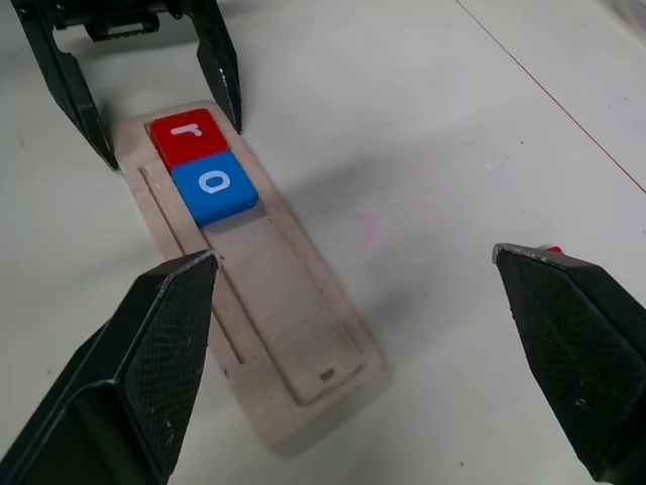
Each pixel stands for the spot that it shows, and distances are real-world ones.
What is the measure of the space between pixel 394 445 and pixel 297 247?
98 mm

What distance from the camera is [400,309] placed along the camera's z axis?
0.646 feet

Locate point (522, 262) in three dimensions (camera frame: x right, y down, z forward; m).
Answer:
(0.046, 0.005, 0.089)

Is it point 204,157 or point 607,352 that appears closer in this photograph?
point 607,352

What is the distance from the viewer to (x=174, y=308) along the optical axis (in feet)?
0.239

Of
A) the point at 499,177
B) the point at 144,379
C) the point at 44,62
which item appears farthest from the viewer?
the point at 499,177

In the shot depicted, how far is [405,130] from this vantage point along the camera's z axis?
9.95 inches

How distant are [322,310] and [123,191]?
0.116m

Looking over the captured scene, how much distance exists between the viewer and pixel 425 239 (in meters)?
0.219

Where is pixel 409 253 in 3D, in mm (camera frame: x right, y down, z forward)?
(49, 6, 213)

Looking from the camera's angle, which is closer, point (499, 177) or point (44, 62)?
point (44, 62)

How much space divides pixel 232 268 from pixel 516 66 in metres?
0.273

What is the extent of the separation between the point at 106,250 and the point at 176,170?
50 mm

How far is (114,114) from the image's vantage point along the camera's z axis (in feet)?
0.704

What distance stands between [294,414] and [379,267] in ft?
0.274

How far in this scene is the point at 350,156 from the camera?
0.235 metres

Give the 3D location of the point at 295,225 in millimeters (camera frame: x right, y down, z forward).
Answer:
(-11, -8, 202)

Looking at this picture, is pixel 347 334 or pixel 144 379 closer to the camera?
pixel 144 379

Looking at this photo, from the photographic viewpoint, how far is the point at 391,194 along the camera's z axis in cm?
22.9

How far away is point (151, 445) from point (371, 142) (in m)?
0.210

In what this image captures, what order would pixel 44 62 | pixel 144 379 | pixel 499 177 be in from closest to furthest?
pixel 144 379 → pixel 44 62 → pixel 499 177

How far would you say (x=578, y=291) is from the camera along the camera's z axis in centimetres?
7.0

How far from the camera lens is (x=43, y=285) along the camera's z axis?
0.173 meters
